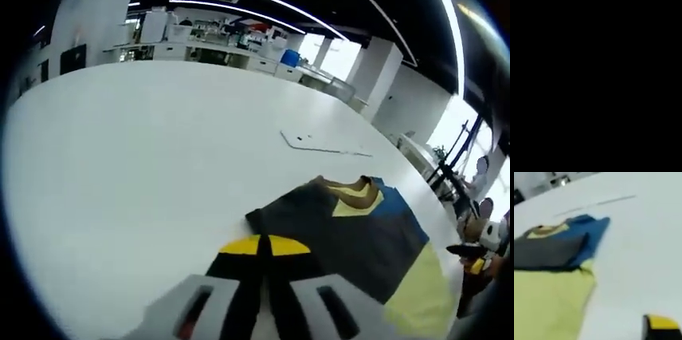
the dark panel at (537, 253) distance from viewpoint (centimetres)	30.0
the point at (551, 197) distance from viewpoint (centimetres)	78.6
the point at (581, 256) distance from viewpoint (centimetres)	24.7
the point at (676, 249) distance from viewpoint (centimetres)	19.9
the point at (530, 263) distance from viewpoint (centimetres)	27.6
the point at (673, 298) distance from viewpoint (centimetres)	14.8
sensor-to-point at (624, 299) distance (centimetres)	17.1
